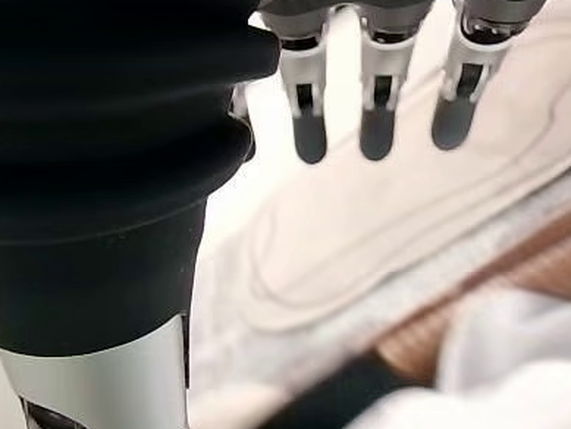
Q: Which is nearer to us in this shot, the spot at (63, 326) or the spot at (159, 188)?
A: the spot at (159, 188)
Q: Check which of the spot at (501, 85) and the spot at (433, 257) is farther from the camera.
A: the spot at (501, 85)
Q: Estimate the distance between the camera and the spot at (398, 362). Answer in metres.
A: 0.249 metres
